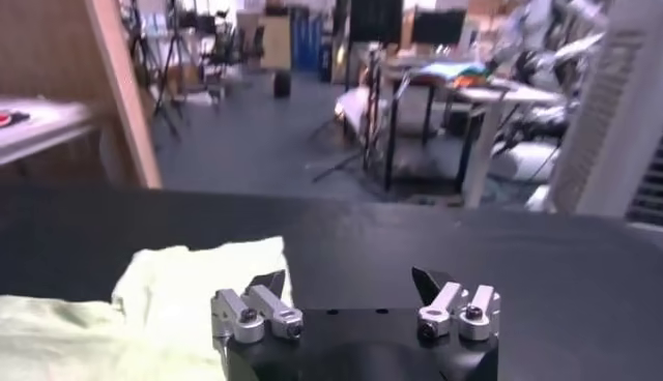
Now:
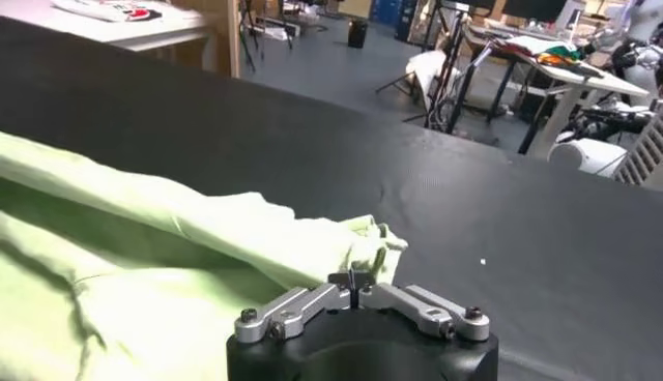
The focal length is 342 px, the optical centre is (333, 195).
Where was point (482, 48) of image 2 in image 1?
[400, 80]
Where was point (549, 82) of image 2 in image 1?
[469, 102]
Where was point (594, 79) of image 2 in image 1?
[508, 94]
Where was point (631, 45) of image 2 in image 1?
[529, 53]
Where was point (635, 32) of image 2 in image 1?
[529, 42]
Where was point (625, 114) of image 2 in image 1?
[545, 121]
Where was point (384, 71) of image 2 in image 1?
[315, 115]
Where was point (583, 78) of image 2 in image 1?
[498, 95]
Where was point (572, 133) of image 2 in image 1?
[503, 143]
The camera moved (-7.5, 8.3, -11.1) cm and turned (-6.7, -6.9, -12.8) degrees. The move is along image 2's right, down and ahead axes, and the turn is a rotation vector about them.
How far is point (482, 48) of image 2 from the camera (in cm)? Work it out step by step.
Match in image 1: (400, 80)
Lens distortion: small
Without the rotation = (400, 80) rotated by (6.7, 6.9, 12.8) degrees = (479, 53)
Disparity in y = 53 - 48 = 5 px, too small to triangulate
Depth ≈ 194.2 cm
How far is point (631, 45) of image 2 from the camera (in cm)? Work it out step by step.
Match in image 1: (529, 53)
Lens distortion: small
Without the rotation = (529, 53) rotated by (6.7, 6.9, 12.8) degrees = (637, 48)
Disparity in x = 637 - 631 = 6 px, too small to triangulate
Depth ≈ 197.9 cm
